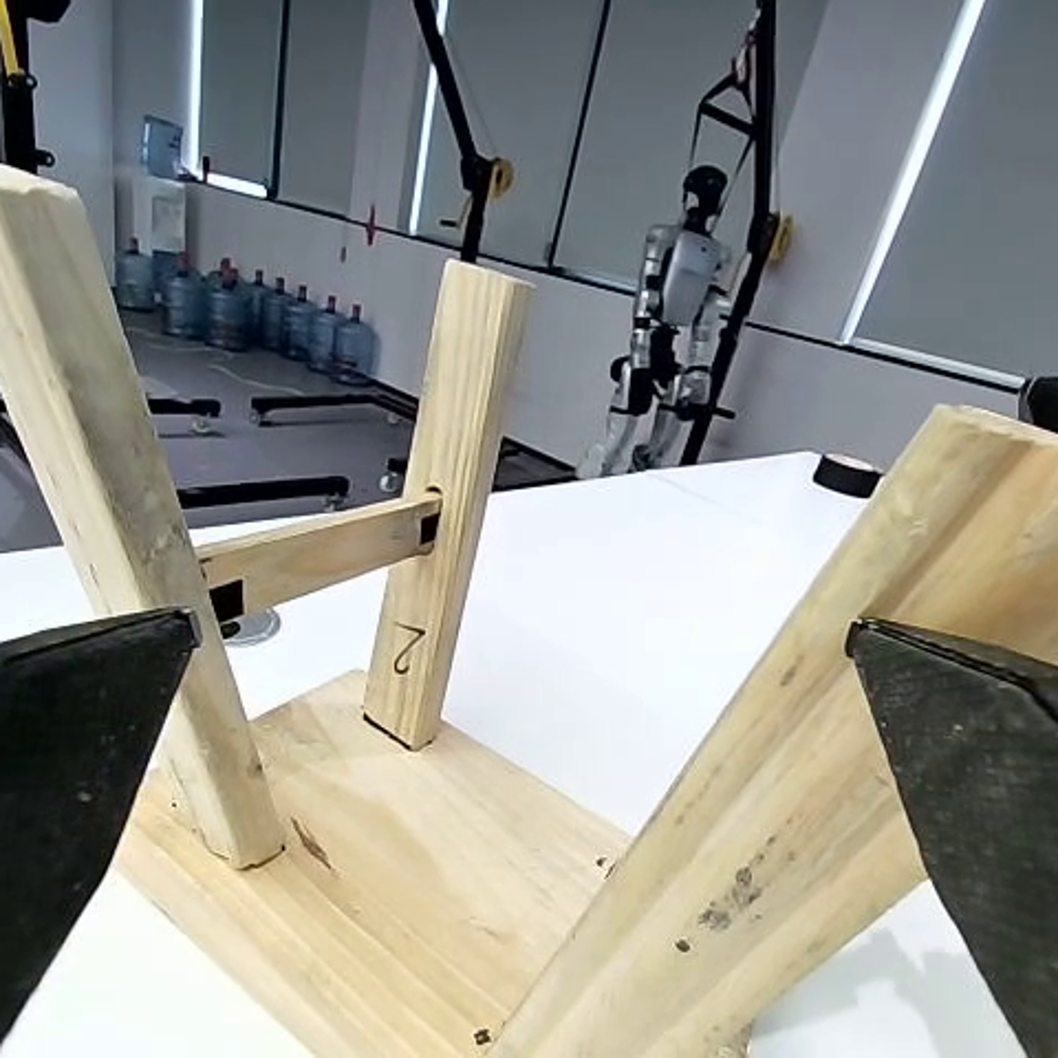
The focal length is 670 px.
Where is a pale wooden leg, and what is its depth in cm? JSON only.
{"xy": [14, 230], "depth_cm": 12.5}
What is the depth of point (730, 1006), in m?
0.15
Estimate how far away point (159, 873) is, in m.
0.24
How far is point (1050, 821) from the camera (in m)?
0.06
